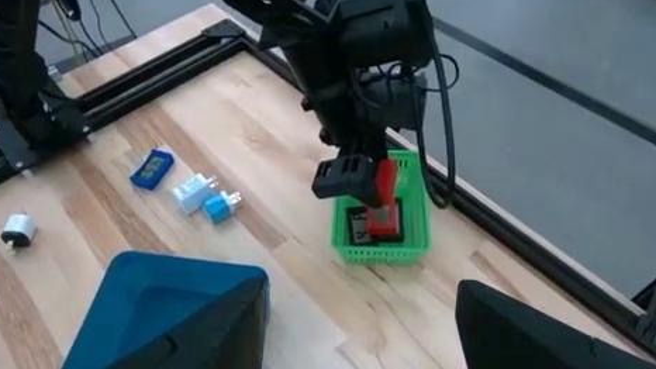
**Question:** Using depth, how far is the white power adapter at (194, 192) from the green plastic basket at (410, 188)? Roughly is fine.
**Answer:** Roughly 29 cm

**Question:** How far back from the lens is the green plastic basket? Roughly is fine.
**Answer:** Roughly 63 cm

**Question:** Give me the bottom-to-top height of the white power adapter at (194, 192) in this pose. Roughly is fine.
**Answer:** Roughly 4 cm

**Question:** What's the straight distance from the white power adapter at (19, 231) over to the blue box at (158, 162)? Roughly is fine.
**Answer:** Roughly 20 cm

